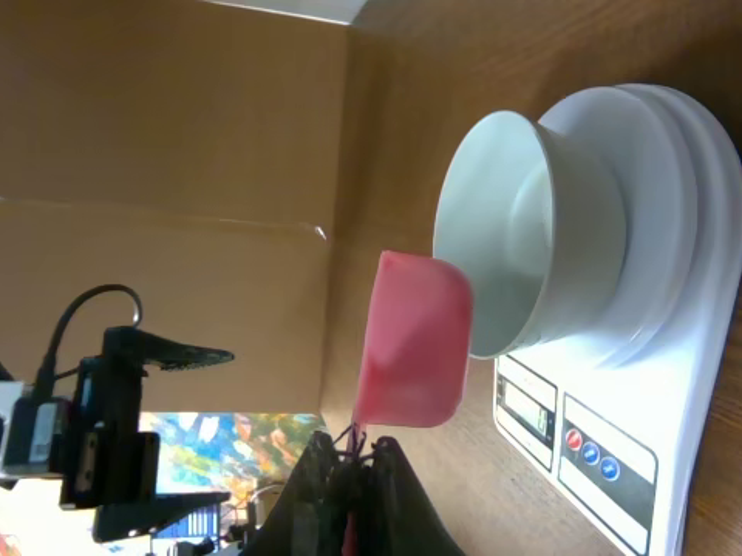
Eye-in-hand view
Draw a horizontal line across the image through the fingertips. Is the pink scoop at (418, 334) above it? yes
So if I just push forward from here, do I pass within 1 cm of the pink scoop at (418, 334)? no
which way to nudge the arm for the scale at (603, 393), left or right right
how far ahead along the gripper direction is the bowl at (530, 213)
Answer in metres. 0.200 m
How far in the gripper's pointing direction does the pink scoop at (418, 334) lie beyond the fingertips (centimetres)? 1.8 cm
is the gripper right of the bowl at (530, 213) no
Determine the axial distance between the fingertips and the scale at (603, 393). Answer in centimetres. 13.0 cm
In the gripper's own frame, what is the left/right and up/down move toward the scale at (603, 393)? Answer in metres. 0.118 m to the right, 0.084 m down
